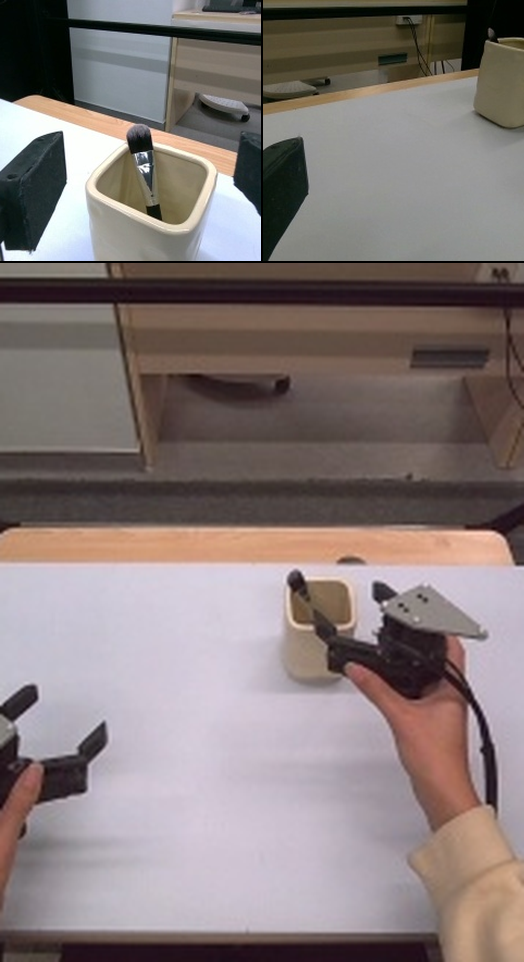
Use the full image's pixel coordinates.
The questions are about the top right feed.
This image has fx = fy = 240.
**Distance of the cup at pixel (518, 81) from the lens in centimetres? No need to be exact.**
29 cm

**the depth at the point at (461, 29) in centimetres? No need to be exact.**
170 cm

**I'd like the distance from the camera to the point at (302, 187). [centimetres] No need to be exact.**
9 cm

